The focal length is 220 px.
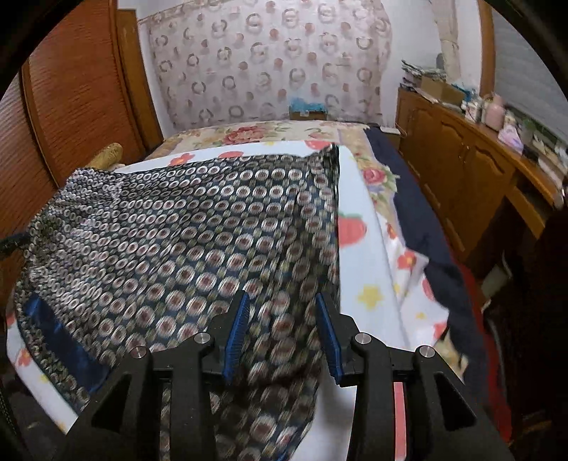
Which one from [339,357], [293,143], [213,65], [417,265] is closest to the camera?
[339,357]

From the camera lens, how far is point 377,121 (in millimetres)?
1686

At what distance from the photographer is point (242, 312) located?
0.330ft

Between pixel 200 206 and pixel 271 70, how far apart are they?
1.905m

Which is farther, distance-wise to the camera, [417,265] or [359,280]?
[417,265]

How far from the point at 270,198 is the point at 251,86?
6.354 feet

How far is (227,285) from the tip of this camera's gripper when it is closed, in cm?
4.6

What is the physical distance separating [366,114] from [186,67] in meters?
1.731

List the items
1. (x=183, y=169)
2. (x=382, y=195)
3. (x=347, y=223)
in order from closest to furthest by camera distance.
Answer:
(x=347, y=223), (x=183, y=169), (x=382, y=195)

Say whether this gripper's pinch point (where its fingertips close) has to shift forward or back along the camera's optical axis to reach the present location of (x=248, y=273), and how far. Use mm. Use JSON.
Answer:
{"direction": "forward", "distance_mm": 25}

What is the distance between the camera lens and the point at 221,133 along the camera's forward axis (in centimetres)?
119.4

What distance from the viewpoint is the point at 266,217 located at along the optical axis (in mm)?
194

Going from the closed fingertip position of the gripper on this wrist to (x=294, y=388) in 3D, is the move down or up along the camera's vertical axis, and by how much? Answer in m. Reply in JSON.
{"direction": "down", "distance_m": 0.045}

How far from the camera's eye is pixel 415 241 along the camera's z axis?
49.4cm

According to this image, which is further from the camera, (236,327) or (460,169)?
(460,169)

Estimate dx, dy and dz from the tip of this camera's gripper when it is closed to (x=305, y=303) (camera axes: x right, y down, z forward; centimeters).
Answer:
(1.1, 0.3, 0.7)

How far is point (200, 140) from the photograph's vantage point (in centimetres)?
114.0

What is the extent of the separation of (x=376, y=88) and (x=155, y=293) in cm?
209.4

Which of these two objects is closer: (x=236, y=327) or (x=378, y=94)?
(x=236, y=327)

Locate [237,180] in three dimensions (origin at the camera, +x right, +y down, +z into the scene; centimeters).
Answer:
(-5.2, -6.5, 22.8)

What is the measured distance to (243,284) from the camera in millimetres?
148

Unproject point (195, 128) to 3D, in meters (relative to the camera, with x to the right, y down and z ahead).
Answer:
(-0.920, -1.140, 1.896)

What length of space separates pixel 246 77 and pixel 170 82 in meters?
0.777

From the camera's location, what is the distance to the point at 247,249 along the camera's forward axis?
6.68 inches

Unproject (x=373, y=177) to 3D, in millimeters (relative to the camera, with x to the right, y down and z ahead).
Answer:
(313, -223, 716)

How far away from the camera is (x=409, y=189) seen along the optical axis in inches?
26.09

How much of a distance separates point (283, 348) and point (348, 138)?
3.632ft
